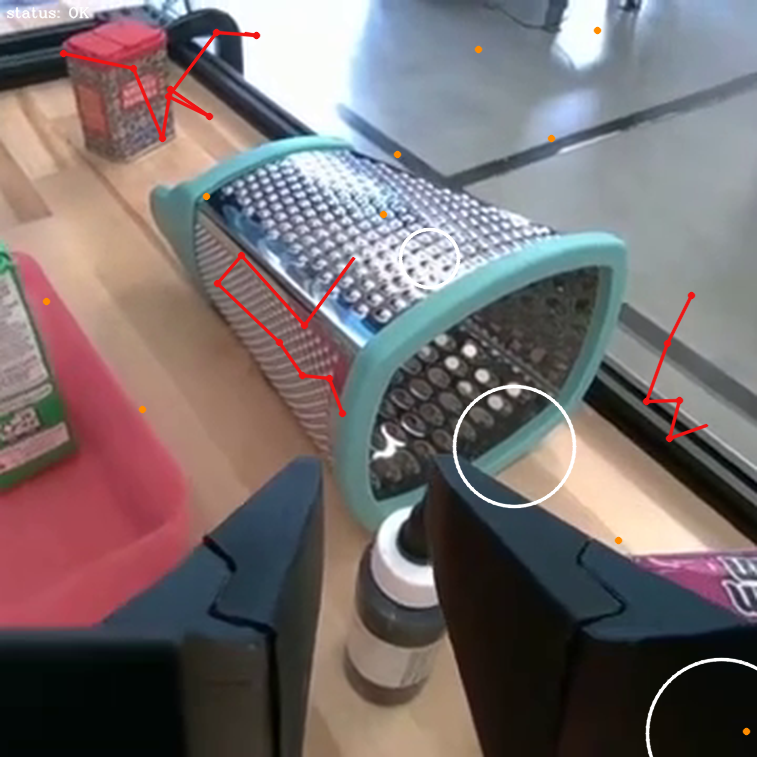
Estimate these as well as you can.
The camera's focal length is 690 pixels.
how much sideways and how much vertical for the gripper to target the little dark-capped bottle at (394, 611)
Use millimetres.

right: 11, down: 86

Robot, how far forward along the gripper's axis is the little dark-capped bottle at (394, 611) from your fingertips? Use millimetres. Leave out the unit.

75

